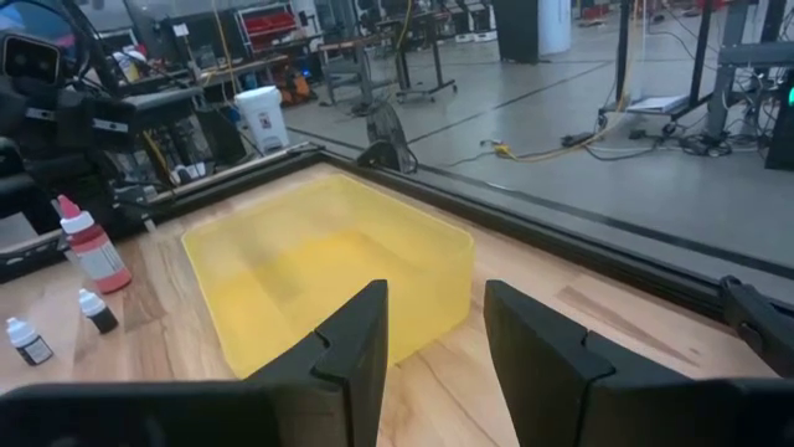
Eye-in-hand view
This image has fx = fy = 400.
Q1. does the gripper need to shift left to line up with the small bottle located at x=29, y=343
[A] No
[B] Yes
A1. [B] Yes

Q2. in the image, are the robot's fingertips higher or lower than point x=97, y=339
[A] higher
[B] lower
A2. [A] higher

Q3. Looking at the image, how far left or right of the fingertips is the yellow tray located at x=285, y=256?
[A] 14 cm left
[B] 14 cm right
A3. [A] 14 cm left

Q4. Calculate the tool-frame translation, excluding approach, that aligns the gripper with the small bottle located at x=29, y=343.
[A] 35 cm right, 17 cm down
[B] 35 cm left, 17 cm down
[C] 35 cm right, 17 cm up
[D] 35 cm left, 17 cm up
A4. [B] 35 cm left, 17 cm down

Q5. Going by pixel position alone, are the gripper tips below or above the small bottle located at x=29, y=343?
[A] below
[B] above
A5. [B] above

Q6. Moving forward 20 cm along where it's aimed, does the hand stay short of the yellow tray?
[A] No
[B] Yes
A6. [B] Yes

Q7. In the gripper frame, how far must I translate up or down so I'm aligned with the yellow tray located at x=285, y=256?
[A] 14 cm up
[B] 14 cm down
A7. [B] 14 cm down

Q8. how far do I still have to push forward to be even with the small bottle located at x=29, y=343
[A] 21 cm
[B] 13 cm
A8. [A] 21 cm

